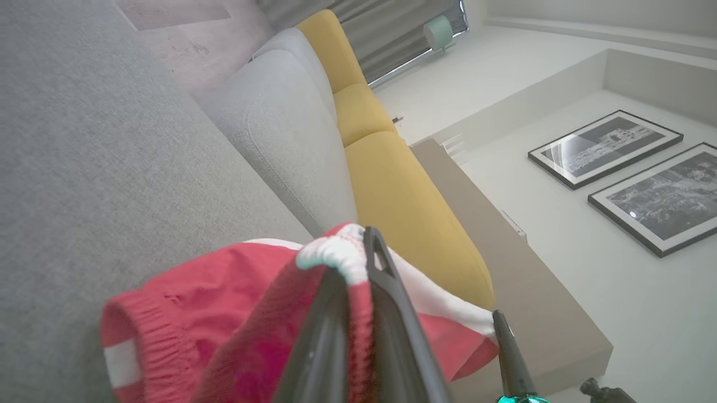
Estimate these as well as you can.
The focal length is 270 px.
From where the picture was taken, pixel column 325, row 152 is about 85.2 centimeters away.
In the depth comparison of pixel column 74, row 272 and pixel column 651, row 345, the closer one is pixel column 74, row 272.
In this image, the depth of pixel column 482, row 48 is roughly 272.9 centimeters.
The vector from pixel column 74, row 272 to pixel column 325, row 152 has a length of 76.0 centimeters.
